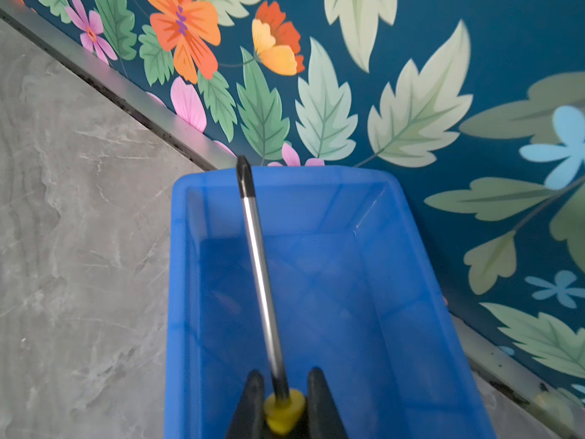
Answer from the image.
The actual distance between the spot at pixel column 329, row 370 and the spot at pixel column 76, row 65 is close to 0.33 metres.
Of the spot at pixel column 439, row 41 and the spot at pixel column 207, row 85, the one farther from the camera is the spot at pixel column 207, row 85.
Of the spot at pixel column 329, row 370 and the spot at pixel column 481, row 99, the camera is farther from the spot at pixel column 329, row 370.
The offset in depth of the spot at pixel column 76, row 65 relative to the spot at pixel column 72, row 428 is 0.12 metres.
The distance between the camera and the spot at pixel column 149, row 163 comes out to 0.23 metres.
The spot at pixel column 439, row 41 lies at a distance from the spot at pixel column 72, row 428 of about 0.25 metres.
